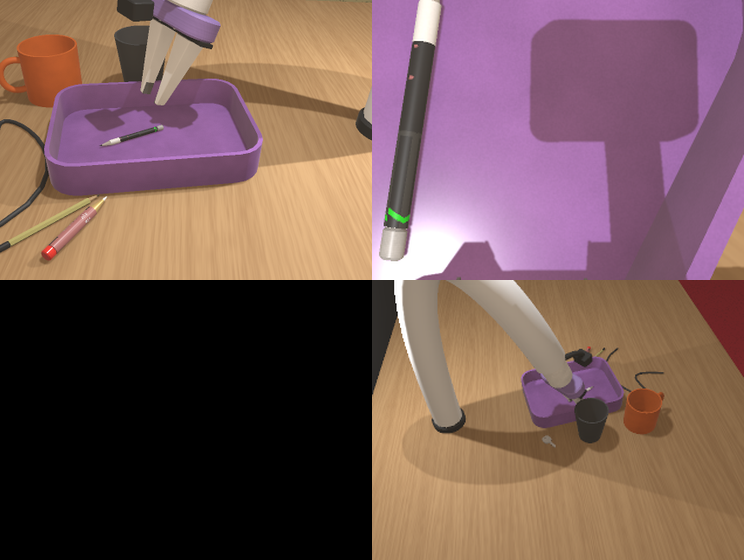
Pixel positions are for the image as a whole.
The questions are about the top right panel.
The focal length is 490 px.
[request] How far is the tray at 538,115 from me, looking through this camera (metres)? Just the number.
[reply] 0.161
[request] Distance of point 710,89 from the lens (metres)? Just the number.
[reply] 0.169
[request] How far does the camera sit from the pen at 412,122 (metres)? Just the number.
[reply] 0.149
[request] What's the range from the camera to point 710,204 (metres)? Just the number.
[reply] 0.126
